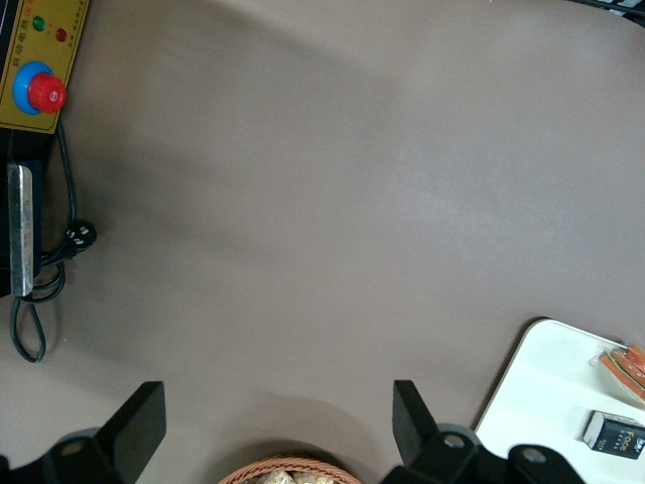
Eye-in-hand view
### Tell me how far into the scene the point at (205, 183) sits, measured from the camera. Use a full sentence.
The distance from the camera to the point at (205, 183) is 50.8 cm.

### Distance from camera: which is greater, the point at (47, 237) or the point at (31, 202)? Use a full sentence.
Checking the point at (47, 237) against the point at (31, 202), the farther from the camera turns out to be the point at (47, 237).

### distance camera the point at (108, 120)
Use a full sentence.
The point at (108, 120) has a depth from the camera of 49.6 cm.

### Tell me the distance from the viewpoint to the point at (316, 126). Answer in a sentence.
The distance between the camera and the point at (316, 126) comes out to 49.5 cm.

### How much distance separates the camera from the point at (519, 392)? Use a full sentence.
From where the picture was taken, the point at (519, 392) is about 55.3 cm away.

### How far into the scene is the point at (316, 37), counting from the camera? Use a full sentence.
The camera is separated from the point at (316, 37) by 47.7 cm.

